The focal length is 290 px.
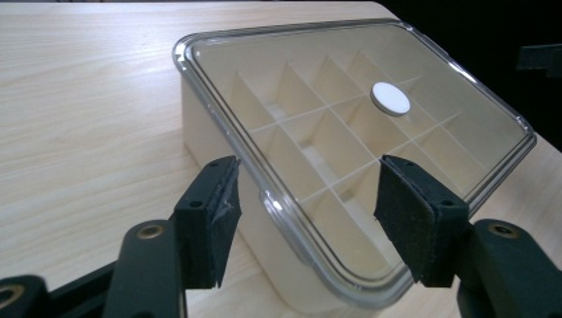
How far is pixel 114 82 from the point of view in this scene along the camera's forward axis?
26.1cm

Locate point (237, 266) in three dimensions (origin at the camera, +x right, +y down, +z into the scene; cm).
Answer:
(-3.0, 7.5, 20.0)

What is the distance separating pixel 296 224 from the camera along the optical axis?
137 millimetres

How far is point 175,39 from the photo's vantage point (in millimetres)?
325

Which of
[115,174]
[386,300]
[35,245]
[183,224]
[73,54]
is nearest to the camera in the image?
[183,224]

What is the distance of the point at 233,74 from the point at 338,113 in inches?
4.02

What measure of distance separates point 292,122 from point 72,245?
173 millimetres

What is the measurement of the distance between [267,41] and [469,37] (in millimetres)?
504

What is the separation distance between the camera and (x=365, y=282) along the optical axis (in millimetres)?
132

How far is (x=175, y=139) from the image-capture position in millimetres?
246

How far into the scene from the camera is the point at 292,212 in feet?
0.457

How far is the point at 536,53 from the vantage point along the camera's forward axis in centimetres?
29.7

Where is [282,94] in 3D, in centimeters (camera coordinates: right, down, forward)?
(0.2, -6.6, 29.5)

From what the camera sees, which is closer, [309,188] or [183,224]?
[183,224]

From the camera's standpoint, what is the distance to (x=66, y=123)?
22.3 centimetres

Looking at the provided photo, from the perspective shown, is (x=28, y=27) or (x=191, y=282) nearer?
(x=191, y=282)

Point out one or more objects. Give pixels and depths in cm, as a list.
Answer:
- lid (332,119): 25.5 cm

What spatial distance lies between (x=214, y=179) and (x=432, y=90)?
336 millimetres
